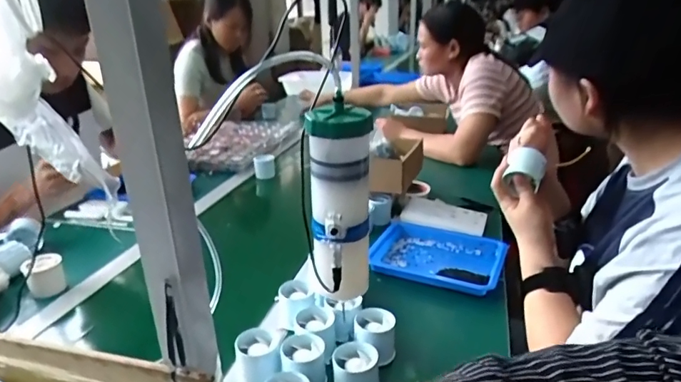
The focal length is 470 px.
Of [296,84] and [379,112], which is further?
[296,84]

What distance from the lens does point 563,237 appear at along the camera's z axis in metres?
0.74

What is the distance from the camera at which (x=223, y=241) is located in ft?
4.20

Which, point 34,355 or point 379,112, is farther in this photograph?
point 379,112

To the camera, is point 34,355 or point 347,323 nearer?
point 34,355

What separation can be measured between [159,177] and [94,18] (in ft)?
0.41

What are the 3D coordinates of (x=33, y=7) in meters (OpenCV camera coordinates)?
(-0.282, -0.169, 0.432)

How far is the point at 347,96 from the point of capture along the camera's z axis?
2.13m

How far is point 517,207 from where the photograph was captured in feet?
2.22

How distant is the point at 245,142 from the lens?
1519mm

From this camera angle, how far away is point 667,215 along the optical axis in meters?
0.51

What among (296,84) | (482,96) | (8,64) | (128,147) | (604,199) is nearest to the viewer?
(128,147)

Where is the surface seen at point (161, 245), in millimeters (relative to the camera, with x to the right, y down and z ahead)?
(-153, 47, 402)

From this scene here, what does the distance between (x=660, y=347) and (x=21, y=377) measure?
621 mm

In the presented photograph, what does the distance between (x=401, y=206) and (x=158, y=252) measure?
715 mm

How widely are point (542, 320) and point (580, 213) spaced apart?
29.1cm

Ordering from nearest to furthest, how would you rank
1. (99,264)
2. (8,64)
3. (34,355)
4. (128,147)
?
(128,147) → (8,64) → (34,355) → (99,264)

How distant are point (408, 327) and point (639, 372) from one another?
44.5cm

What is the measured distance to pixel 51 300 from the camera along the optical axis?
0.78 metres

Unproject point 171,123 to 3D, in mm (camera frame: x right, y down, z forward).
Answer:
(-139, -56, 387)

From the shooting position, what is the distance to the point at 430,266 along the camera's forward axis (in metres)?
0.82

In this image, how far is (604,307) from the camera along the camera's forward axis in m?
0.53

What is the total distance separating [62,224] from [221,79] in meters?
1.23
